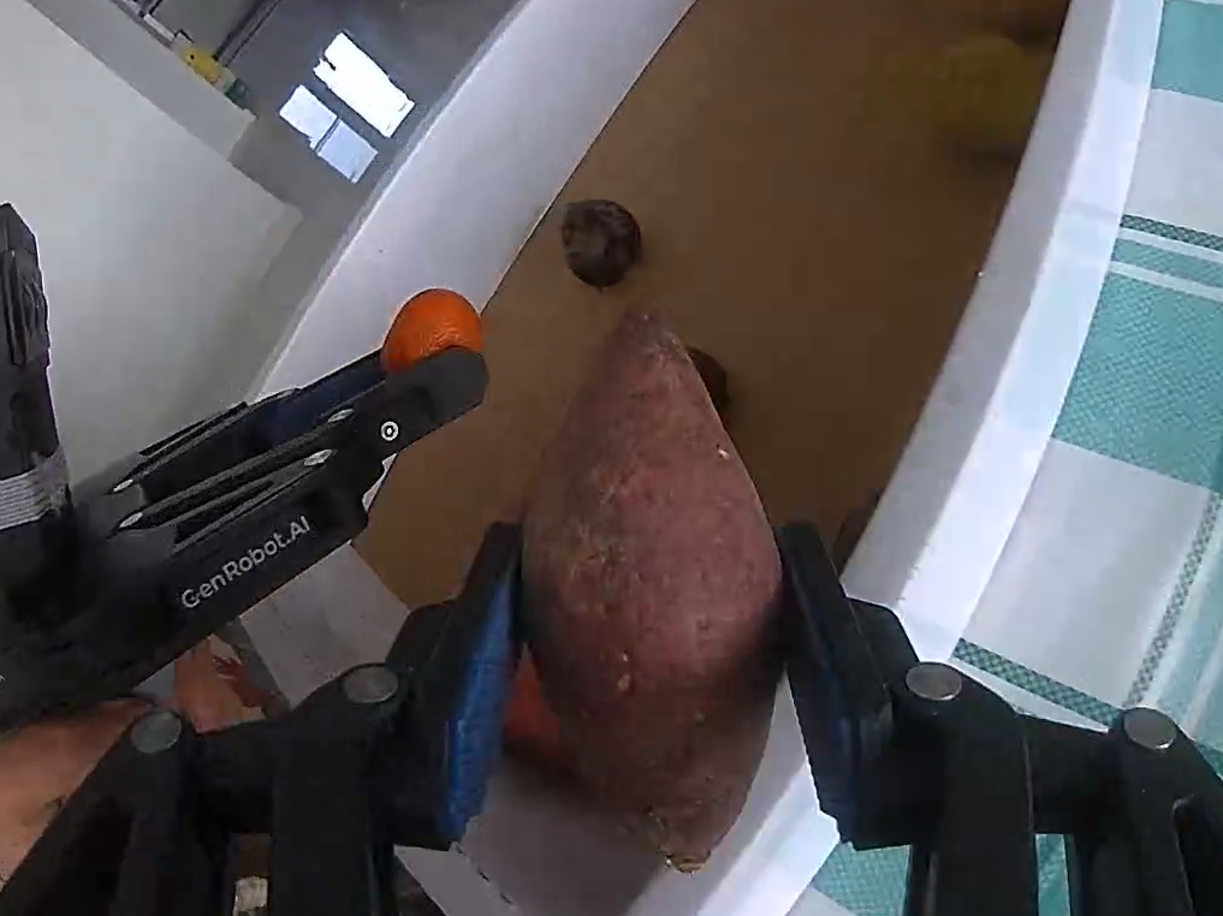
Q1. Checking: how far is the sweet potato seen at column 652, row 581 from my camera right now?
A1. approx. 9.8 cm

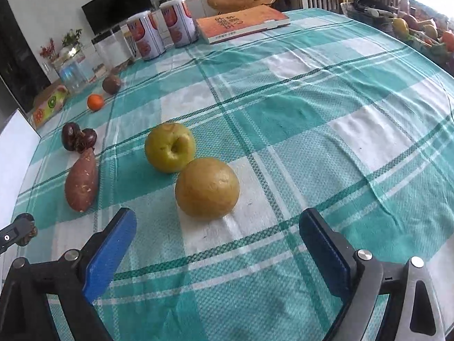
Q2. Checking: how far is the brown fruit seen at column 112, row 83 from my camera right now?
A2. approx. 37.2 cm

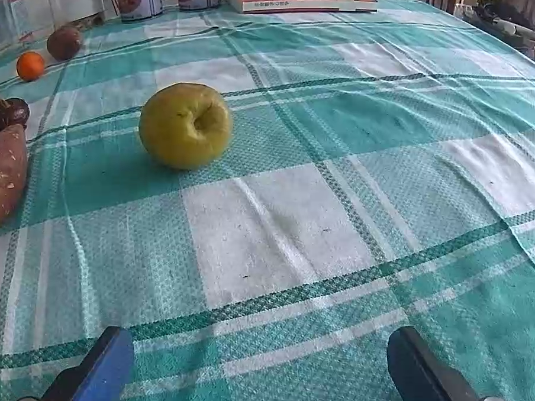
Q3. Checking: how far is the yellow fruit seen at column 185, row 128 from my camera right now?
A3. approx. 17.2 cm

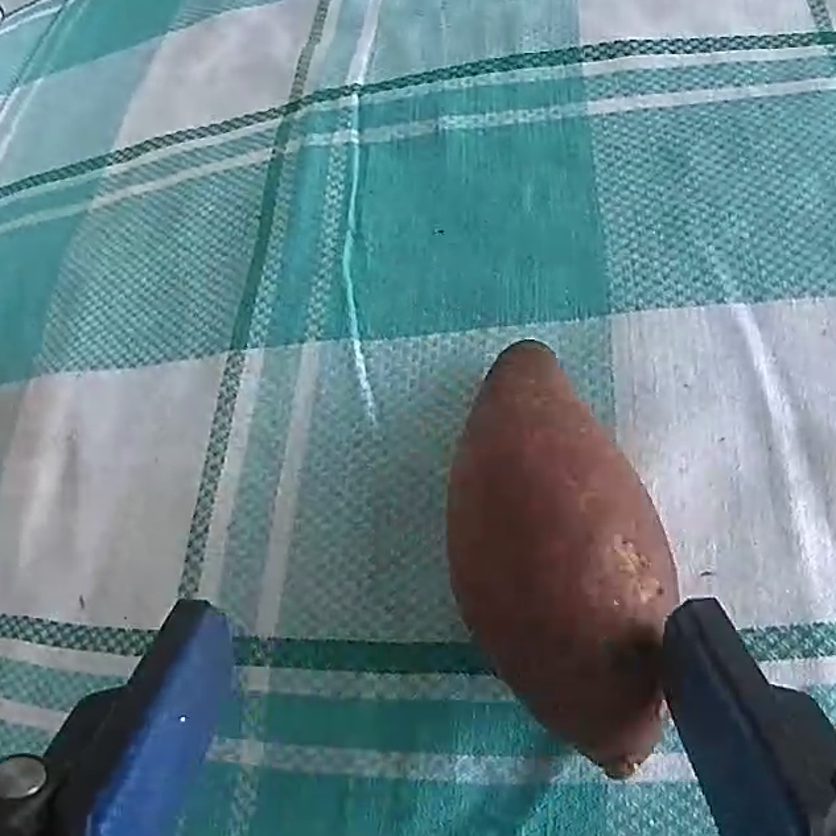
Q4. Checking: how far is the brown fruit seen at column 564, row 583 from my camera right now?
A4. approx. 12.4 cm

